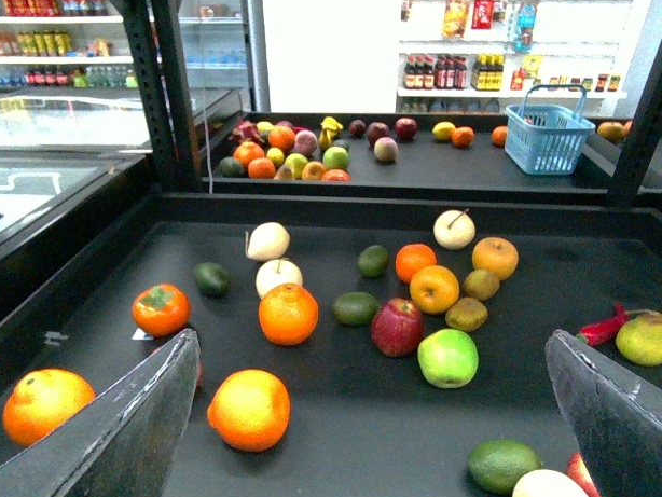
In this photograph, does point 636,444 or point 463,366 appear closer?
point 636,444

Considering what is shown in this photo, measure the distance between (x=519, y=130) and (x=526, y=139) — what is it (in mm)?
81

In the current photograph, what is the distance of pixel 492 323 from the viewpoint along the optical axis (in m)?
0.741

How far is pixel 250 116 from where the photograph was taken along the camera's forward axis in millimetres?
1858

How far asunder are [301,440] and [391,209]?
2.025ft

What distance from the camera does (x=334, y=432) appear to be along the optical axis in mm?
559

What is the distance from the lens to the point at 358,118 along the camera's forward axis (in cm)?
191.6

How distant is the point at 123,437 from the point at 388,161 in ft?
4.934

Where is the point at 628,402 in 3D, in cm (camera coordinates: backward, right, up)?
(-7.6, 5.3, -2.8)

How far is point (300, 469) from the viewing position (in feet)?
1.695

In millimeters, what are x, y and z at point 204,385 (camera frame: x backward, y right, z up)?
(-625, -185, -200)

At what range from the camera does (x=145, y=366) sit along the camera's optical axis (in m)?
0.083

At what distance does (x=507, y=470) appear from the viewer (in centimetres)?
47.0

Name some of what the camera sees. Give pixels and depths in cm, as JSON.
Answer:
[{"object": "fruit-covered shelf", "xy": [345, 409], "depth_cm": 59.0}]

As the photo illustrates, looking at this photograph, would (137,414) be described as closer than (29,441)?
Yes

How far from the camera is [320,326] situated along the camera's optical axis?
738 mm

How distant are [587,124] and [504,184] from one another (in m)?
0.358
